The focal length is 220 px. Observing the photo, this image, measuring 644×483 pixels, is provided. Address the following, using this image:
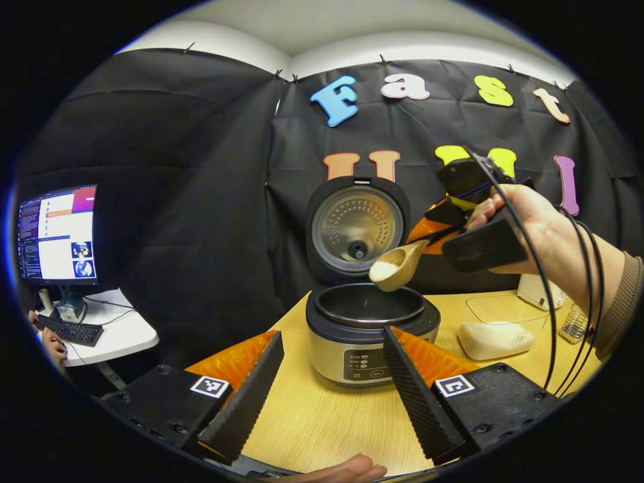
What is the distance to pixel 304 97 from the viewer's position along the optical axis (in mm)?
858

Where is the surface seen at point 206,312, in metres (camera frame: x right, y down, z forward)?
(-0.471, 0.318, 0.723)

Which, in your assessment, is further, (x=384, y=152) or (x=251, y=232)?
(x=251, y=232)

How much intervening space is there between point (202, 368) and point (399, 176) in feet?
2.592

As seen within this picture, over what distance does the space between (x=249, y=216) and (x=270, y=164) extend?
280 millimetres

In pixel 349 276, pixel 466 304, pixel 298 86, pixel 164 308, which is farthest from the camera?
pixel 298 86

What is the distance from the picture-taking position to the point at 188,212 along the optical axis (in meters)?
0.685

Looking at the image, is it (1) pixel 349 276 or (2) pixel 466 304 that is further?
(2) pixel 466 304

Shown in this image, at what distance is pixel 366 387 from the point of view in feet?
0.882

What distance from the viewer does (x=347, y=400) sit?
24.1 cm

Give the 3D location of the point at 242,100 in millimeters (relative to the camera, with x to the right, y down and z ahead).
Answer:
(-393, -750, 746)

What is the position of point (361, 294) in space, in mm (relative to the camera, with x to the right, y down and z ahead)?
(79, 121, 408)

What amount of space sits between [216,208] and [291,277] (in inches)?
17.65

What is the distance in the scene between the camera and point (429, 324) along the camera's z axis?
0.813ft

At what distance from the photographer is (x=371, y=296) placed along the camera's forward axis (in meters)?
0.405

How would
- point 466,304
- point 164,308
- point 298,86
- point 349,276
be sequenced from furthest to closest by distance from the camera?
1. point 298,86
2. point 164,308
3. point 466,304
4. point 349,276

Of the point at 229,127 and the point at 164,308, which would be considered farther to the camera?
the point at 229,127

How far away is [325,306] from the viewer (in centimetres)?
35.4

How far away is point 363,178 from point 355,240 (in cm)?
14.7

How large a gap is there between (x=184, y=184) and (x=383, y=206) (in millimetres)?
719

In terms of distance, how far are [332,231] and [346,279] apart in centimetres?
11.8

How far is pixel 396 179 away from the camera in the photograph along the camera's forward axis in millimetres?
708

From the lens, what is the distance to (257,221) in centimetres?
86.1
